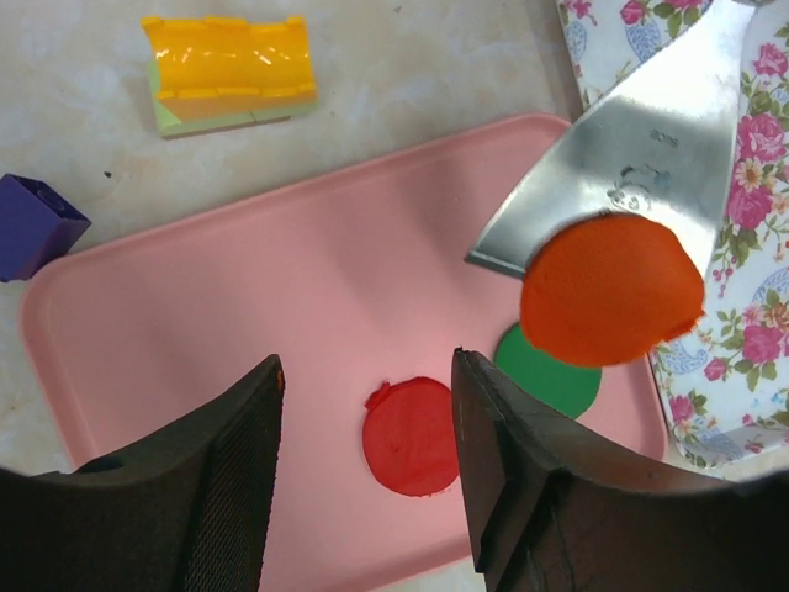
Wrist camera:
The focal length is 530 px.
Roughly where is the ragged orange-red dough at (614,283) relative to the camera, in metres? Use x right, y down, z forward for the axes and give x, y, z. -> [0.077, -0.004, 0.170]
